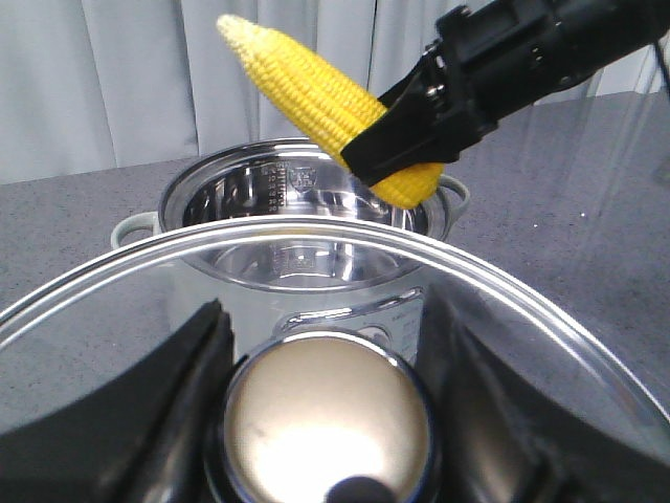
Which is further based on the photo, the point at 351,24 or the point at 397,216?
the point at 351,24

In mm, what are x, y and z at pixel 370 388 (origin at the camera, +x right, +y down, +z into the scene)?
(6, 29, 94)

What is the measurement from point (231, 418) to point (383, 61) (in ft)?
2.646

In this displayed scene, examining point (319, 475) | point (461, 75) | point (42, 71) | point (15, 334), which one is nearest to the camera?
point (319, 475)

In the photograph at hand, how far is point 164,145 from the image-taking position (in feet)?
2.456

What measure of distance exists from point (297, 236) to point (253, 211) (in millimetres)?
297

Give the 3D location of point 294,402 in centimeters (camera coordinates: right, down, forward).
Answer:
(-0.7, 3.1, 9.2)

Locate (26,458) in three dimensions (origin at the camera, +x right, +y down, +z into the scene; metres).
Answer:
(-0.039, 0.029, 0.064)

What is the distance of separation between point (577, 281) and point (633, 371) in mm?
125

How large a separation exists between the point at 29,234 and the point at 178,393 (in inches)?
24.04

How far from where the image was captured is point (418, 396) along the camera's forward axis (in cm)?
9.3

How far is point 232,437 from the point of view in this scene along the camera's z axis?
0.286 feet

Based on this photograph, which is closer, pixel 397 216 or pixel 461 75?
pixel 461 75

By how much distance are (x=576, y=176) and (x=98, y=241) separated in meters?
0.667

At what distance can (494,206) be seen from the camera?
0.693m

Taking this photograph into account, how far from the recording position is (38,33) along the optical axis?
23.87 inches

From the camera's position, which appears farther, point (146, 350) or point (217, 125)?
point (217, 125)

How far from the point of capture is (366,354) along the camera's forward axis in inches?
3.88

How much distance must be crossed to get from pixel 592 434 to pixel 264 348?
0.057 m

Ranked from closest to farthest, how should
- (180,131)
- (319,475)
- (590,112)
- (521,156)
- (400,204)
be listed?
(319,475)
(400,204)
(180,131)
(521,156)
(590,112)

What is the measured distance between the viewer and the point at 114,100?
0.681 m

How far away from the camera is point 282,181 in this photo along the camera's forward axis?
1.713 feet

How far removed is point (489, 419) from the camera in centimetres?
8.2
